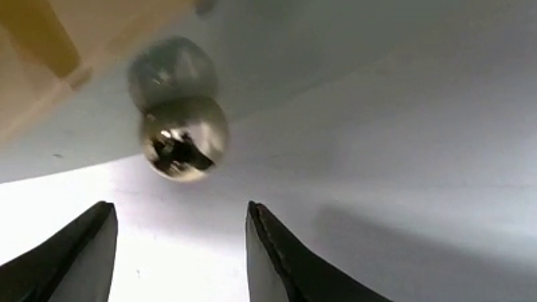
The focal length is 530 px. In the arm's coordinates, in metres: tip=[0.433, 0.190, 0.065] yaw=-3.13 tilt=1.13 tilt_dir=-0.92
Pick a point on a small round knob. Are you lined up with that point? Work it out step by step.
Small round knob: pixel (183, 130)
Where the gripper would land if lowered straight down: (301, 200)
Gap right in the image ≈ 0.012 m (measured in the arm's xy plane; from this camera angle, the point appears left of the landing spot)
Gap up in the image ≈ 0.025 m
Image right, in the arm's axes = (cos(yaw), sin(yaw)) = (cos(-3.13), sin(-3.13)) = (-1.000, -0.012)
Image up, in the arm's axes = (-sin(yaw), cos(yaw)) = (0.012, -1.000)
Move = gap right × image right + gap up × image up = 0.012 × (-1.000, -0.012) + 0.025 × (0.012, -1.000) = (-0.012, -0.025) m
Goal = tip + move = (0.433, 0.190) + (-0.012, -0.025) = (0.421, 0.165) m
Distance to move = √((-0.012)² + (-0.025)²) = 0.028 m
Lined up (within 0.02 m)? 0.028 ≥ 0.02, so no
